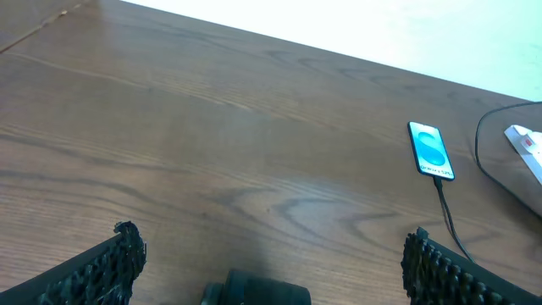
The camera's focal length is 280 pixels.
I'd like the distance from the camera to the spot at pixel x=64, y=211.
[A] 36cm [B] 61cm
[A] 36cm
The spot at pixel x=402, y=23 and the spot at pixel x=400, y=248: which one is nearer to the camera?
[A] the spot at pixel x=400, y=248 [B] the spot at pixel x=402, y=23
[A] the spot at pixel x=400, y=248
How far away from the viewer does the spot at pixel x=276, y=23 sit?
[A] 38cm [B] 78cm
[B] 78cm
